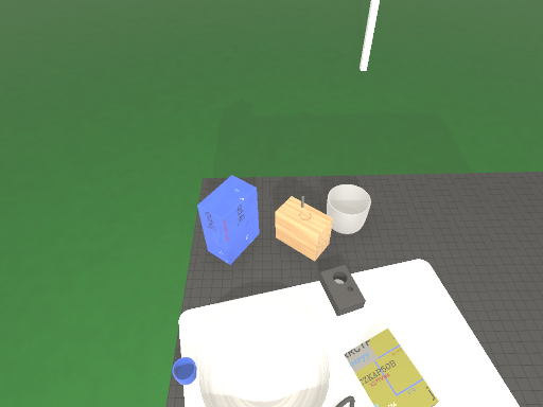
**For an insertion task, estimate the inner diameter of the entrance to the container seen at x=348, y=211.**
8 centimetres

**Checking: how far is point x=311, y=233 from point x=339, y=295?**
11 centimetres

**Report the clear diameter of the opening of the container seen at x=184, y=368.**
3 centimetres

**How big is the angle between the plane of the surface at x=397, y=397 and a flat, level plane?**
15°

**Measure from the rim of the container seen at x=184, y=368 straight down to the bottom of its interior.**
2 centimetres

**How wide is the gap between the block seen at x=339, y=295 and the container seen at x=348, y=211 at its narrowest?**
8 centimetres

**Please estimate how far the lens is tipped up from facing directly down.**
43°

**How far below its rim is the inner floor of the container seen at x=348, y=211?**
6 centimetres

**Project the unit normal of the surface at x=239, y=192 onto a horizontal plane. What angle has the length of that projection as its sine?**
0°

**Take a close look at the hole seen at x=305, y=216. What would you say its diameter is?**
2 centimetres

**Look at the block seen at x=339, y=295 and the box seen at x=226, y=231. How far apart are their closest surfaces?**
15 centimetres

